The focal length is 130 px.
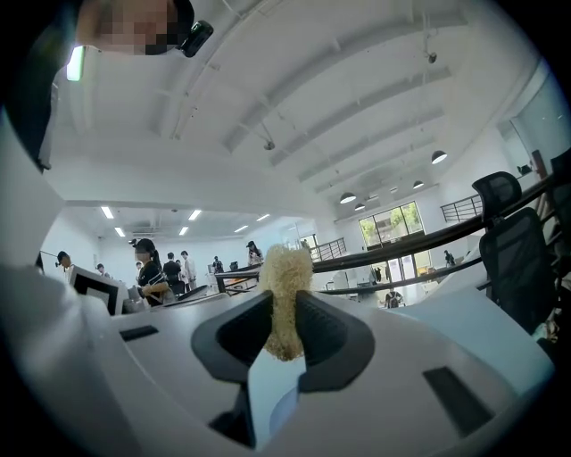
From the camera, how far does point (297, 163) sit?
168.40 inches

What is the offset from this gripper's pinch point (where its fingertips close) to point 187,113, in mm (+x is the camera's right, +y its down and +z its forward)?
(-1568, -1808, 1429)

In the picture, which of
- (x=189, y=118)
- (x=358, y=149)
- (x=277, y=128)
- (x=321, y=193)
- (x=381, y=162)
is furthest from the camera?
(x=321, y=193)

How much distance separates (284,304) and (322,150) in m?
4.556

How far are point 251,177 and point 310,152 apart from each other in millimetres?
1991

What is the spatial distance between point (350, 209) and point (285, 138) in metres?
5.113

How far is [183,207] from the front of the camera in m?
1.930

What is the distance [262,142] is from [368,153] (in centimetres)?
376.9

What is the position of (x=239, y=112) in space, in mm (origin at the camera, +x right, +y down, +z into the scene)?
(-833, -2035, 2039)

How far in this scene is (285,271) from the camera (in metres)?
0.101

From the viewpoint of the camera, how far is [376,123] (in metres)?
2.826

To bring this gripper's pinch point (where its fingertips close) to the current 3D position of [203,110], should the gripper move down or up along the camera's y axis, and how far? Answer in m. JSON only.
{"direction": "up", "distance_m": 1.955}

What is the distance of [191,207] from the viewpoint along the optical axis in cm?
205.2

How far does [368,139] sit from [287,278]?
5107mm

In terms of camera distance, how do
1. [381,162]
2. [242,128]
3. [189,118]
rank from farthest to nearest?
[381,162] → [242,128] → [189,118]

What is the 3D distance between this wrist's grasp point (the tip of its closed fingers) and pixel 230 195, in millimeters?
2887

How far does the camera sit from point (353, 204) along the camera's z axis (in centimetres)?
642.4

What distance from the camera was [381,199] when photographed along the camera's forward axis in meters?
5.621

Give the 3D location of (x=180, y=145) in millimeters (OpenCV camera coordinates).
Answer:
(-2027, -1468, 2021)

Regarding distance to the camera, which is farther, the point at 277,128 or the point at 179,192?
the point at 277,128

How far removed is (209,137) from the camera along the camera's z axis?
91.10 inches

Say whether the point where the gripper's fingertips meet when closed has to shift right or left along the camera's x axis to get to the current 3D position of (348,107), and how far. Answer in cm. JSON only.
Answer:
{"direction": "right", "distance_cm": 155.8}

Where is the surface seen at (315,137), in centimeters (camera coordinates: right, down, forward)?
(82.3, -216.3, 306.6)

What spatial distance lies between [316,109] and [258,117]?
135.2 centimetres

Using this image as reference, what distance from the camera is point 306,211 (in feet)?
16.913

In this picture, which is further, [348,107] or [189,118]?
[348,107]
